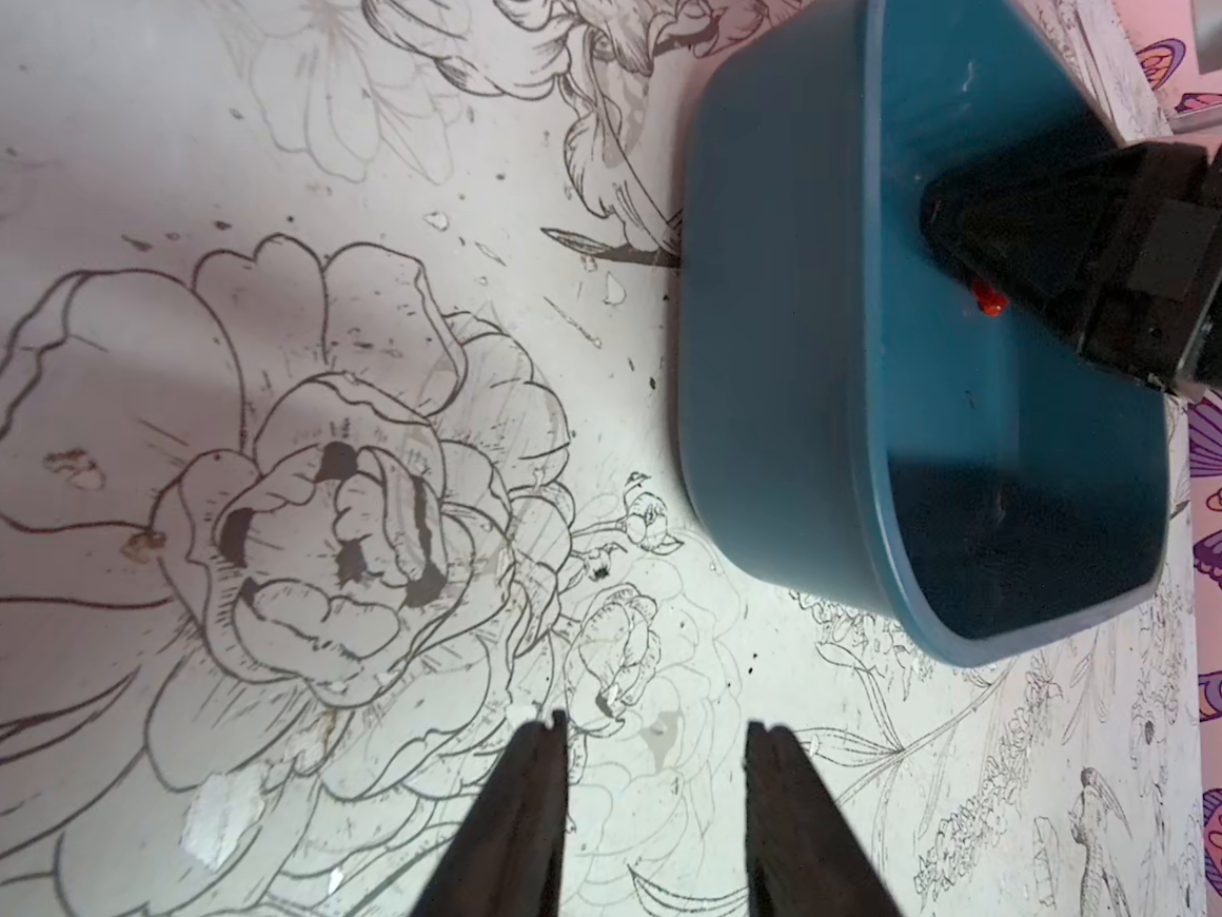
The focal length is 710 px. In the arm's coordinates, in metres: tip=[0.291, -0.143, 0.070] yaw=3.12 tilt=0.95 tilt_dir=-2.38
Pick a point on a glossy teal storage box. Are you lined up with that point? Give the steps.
Glossy teal storage box: pixel (922, 471)
Going straight down, the gripper lands at: (434, 673)
Gap right in the picture ≈ 0.186 m
Gap up in the picture ≈ 0.035 m
Picture right, in the arm's axes = (cos(yaw), sin(yaw)) = (cos(3.12), sin(3.12)) = (-1.000, 0.022)
Picture up, in the arm's axes = (-sin(yaw), cos(yaw)) = (-0.022, -1.000)
Move = gap right · picture right + gap up · picture up = 0.186 · (-1.000, 0.022) + 0.035 · (-0.022, -1.000) = (-0.187, -0.031) m
Goal = tip + move = (0.291, -0.143) + (-0.187, -0.031) = (0.104, -0.174) m
Distance to move = √((-0.187)² + (-0.031)²) = 0.190 m
Lined up (within 0.02 m)? 0.190 ≥ 0.02, so no
